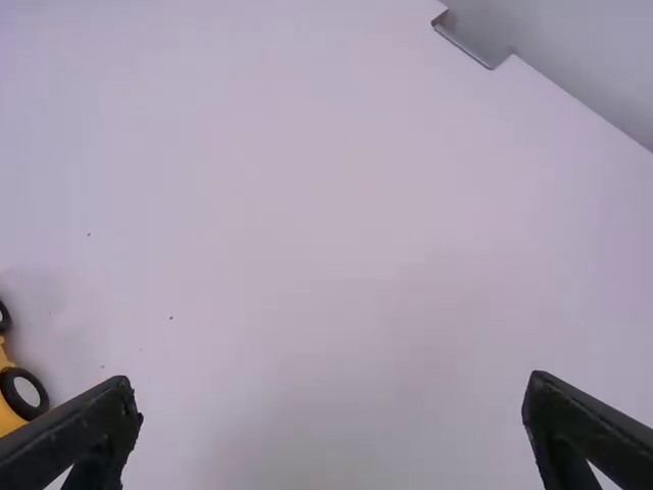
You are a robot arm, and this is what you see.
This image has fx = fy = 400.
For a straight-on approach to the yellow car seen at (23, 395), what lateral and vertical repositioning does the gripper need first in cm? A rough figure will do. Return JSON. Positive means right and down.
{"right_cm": -14, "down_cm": 6}
